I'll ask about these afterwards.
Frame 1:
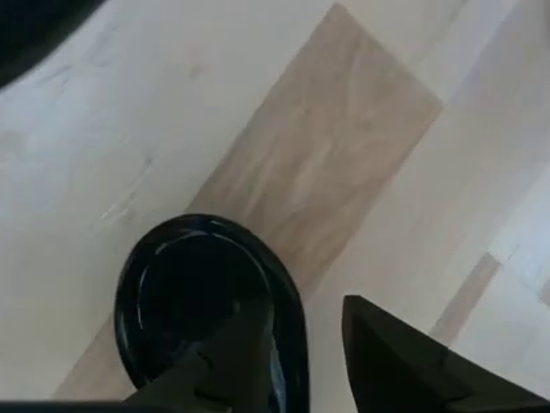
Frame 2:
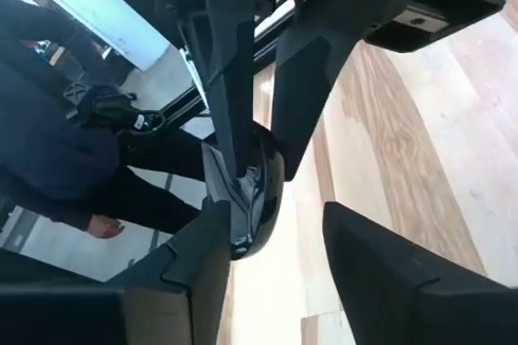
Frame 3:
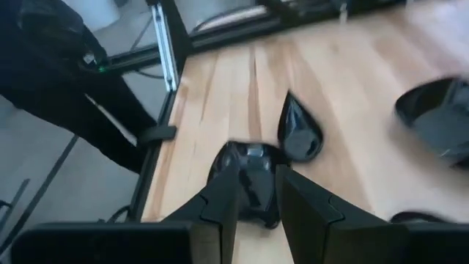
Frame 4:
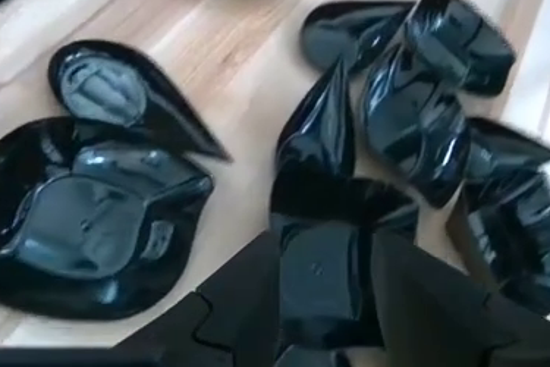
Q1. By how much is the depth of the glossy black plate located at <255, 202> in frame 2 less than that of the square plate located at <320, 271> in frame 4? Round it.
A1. 13 cm

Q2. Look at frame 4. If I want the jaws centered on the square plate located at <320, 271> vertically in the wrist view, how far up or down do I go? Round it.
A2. 8 cm down

